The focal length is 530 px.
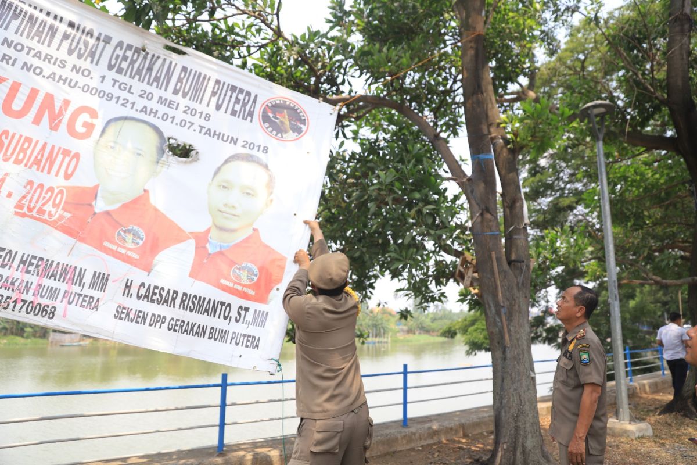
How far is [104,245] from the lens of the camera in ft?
11.0

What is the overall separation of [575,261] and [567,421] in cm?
346

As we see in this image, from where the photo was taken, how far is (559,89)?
12188 millimetres

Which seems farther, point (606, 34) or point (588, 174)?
point (588, 174)

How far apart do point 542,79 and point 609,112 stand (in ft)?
16.0

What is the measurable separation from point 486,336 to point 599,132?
1131cm

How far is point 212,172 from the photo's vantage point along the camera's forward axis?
364 centimetres

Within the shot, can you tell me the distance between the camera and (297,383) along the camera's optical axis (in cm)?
276

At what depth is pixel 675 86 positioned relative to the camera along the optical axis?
25.2 feet

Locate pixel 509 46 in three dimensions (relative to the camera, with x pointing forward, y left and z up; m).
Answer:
(6.74, -2.03, 2.35)

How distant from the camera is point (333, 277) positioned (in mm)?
2705

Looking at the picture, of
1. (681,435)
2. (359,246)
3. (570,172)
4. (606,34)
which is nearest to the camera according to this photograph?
(359,246)

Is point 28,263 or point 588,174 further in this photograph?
point 588,174

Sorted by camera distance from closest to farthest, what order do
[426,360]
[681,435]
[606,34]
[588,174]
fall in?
[681,435], [606,34], [588,174], [426,360]

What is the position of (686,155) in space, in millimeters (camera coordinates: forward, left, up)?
(7977, -5051, 1151)

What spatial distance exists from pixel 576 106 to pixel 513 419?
4.39 metres

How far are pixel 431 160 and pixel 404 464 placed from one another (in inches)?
128

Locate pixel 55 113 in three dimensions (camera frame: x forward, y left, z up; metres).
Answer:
(3.35, 1.84, 0.75)

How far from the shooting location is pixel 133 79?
361 cm

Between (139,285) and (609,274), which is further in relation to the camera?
(609,274)

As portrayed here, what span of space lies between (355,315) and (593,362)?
57.4 inches

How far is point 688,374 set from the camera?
826 cm

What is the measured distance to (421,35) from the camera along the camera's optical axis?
6281 millimetres
